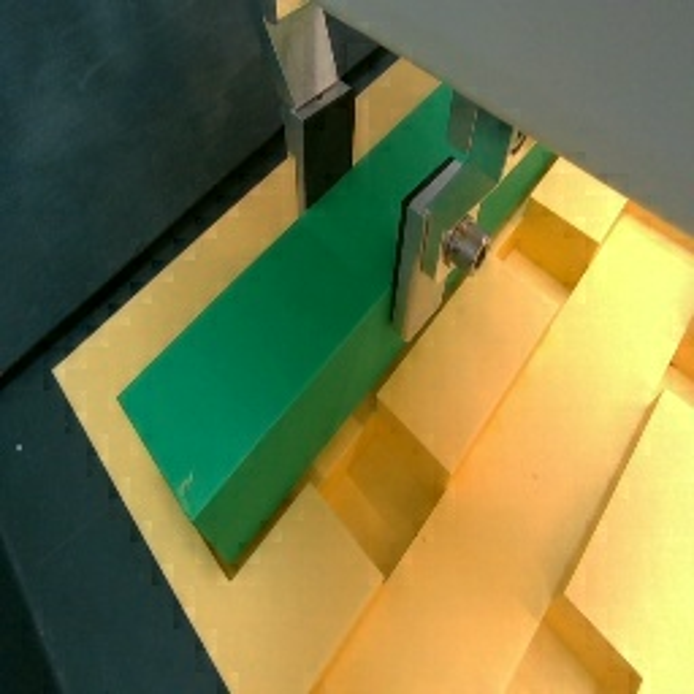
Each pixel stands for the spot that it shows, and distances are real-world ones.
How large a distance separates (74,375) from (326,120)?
4.70 inches

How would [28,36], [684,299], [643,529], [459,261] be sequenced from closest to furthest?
[459,261], [643,529], [684,299], [28,36]

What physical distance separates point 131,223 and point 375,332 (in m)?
0.187

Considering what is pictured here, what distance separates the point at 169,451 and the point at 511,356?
118 mm

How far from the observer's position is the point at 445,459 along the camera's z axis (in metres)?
0.141

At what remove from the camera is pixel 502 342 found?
0.158 meters

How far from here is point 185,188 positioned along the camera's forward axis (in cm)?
26.4

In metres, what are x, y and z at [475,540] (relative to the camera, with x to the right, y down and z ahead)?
(0.045, 0.047, 0.138)

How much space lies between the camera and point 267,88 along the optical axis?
28.6 centimetres

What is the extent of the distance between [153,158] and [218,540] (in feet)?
0.672

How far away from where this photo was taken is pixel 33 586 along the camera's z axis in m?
0.183

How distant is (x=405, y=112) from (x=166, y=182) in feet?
0.479

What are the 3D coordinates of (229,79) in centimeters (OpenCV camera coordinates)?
(-7.1, -13.1, 27.3)

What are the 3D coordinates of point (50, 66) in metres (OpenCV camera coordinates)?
(-0.155, -0.114, 0.225)

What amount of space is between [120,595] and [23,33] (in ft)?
0.713

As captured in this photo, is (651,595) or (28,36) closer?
(651,595)

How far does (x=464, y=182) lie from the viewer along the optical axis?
4.20 inches

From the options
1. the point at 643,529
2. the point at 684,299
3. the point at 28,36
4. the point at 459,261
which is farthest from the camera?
the point at 28,36

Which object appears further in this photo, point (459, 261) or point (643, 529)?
point (643, 529)

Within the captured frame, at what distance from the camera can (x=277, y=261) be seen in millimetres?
128

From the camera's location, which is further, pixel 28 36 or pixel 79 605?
pixel 28 36

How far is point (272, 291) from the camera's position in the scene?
0.124 metres

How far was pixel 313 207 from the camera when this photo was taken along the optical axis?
13.8 cm
